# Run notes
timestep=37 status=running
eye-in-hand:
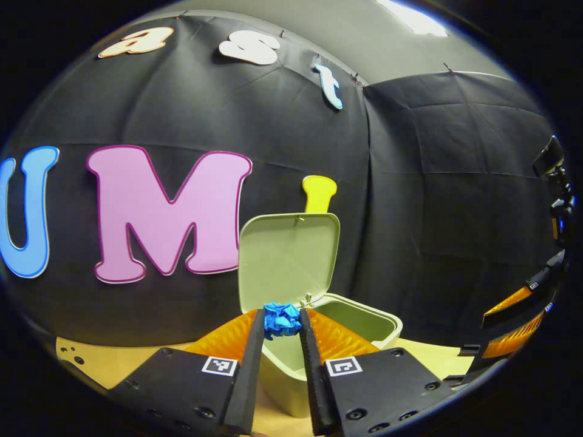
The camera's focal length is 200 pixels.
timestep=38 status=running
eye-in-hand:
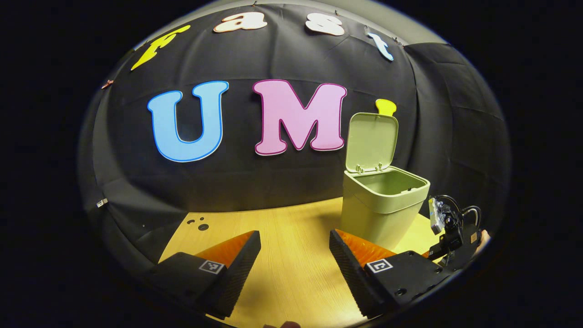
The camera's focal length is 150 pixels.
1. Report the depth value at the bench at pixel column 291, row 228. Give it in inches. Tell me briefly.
It's 18.6 in away.
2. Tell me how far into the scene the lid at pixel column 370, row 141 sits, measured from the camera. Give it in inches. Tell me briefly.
The camera is 13.6 in from the lid at pixel column 370, row 141.
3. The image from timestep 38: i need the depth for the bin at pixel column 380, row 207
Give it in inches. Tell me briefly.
Approximately 8.5 in.
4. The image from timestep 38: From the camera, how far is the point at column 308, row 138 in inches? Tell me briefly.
That's 17.3 in.
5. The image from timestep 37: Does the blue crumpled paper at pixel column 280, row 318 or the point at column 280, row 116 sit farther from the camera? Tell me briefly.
The point at column 280, row 116 is deeper.
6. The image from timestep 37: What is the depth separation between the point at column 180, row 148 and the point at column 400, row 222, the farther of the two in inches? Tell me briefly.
Roughly 17.6 in.
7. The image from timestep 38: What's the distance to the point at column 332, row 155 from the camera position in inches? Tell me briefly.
Depth: 19.5 in.
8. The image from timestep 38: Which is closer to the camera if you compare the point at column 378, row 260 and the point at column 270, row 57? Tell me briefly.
The point at column 378, row 260 is closer to the camera.
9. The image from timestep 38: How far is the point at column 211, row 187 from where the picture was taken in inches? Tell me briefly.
About 17.1 in.
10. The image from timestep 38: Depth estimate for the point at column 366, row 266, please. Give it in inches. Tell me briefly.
Its depth is about 2.5 in.
